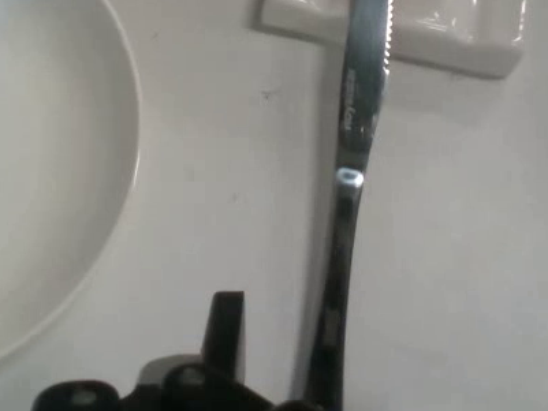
1. Is the steel serrated table knife at (360, 115) nearer than 20 centimeters to the camera or not?
[A] No
[B] Yes
[A] No
2. What depth does the camera see the spot at pixel (107, 303) at?
[A] 57.0 centimeters
[B] 30.4 centimeters
[B] 30.4 centimeters
3. From this vantage point, how far off is the spot at pixel (172, 47)?
[A] 16.0 centimeters
[B] 32.6 centimeters
[B] 32.6 centimeters
4. Checking: how far is the spot at pixel (111, 81) from my camera right now?
[A] 30.1 centimeters
[B] 9.1 centimeters
[C] 16.6 centimeters
[D] 54.7 centimeters
[A] 30.1 centimeters
